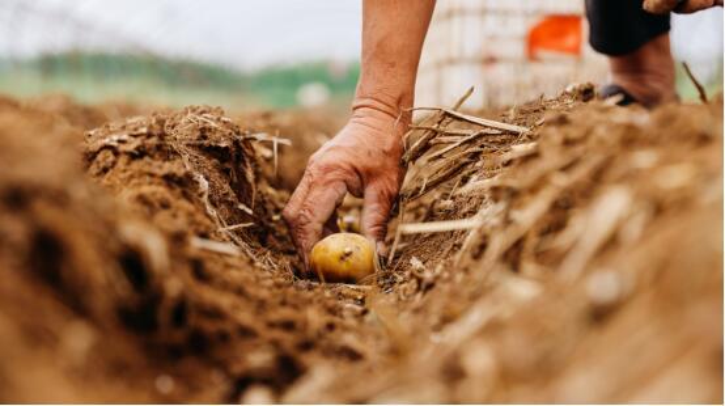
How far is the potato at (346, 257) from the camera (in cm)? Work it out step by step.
Opposite edges: (308, 259), (375, 259)
Actual size: about 21.6 cm
Apparent size = 375 - 308 = 67 px
Focal length: about 730 px
Depth = focal length * actual size / apparent size = 730 * 21.6 / 67 = 235.3 cm
